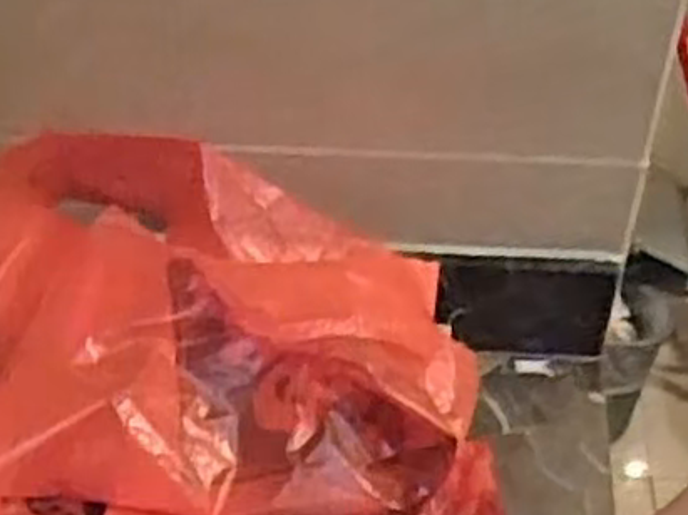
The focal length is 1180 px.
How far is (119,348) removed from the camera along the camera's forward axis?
72.4 cm

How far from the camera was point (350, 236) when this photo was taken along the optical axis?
0.877 metres

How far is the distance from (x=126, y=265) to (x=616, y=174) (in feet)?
1.157

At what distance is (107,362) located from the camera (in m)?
0.721

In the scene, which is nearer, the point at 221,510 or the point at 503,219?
the point at 221,510

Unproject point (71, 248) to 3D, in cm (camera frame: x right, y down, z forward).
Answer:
(-17.4, -0.6, 75.3)

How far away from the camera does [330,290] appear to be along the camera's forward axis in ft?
2.572

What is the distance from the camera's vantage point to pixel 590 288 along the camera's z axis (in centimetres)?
92.0

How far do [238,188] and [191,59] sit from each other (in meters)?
0.096

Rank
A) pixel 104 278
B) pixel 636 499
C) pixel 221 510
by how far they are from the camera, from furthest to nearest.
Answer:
pixel 636 499 → pixel 104 278 → pixel 221 510

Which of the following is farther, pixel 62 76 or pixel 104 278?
pixel 62 76

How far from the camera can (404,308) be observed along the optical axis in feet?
2.637

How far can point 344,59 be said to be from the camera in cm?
80.9

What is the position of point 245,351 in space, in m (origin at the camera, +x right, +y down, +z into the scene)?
(-0.060, 0.057, 0.715)

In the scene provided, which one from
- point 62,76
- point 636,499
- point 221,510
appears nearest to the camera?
point 221,510

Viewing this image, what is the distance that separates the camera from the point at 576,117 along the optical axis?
829 millimetres

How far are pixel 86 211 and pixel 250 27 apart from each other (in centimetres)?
20.3

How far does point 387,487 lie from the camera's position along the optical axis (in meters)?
0.690

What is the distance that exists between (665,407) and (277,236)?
115.2 centimetres

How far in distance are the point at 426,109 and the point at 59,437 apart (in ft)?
1.107

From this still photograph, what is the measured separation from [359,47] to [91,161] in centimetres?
21.2

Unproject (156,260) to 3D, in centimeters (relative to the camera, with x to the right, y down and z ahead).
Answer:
(-12.1, 0.2, 76.1)
